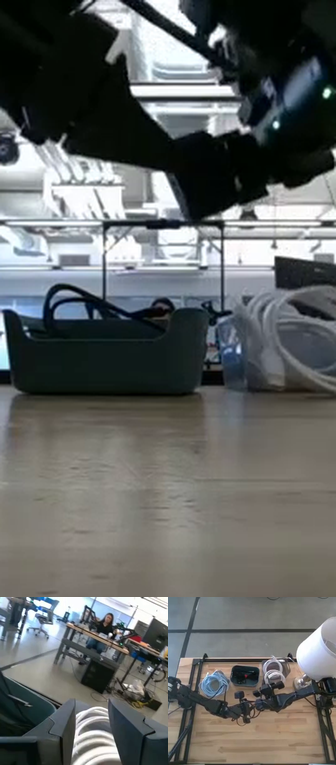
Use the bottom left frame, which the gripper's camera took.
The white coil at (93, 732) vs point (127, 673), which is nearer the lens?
white coil at (93, 732)
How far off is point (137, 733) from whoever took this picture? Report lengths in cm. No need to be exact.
7
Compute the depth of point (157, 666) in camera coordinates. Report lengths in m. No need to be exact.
3.26
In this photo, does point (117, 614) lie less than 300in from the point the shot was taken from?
yep
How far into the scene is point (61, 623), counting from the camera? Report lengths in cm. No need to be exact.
524
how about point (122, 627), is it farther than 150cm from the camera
yep
